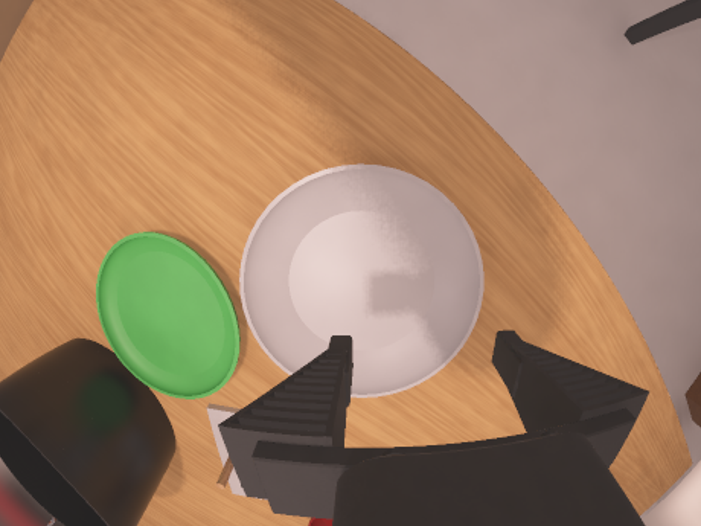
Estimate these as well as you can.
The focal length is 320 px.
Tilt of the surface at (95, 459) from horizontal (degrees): 90 deg
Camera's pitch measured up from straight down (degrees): 14 deg
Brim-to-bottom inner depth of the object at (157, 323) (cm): 1.5 cm
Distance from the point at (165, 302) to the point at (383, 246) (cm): 21.9 cm
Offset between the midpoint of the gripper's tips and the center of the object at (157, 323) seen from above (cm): 23.0 cm
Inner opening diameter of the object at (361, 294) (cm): 19.2 cm
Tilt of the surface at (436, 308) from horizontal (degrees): 26 deg
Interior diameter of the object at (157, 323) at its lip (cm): 17.0 cm
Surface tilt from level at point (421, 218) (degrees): 30 deg
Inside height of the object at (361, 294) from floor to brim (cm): 2.5 cm
